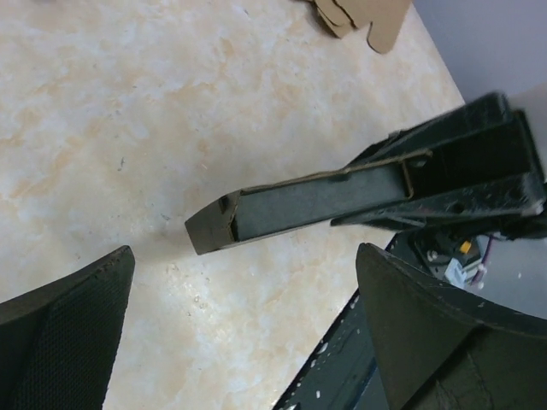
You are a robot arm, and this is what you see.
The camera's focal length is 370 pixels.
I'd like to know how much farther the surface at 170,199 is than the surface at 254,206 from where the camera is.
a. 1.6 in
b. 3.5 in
b.
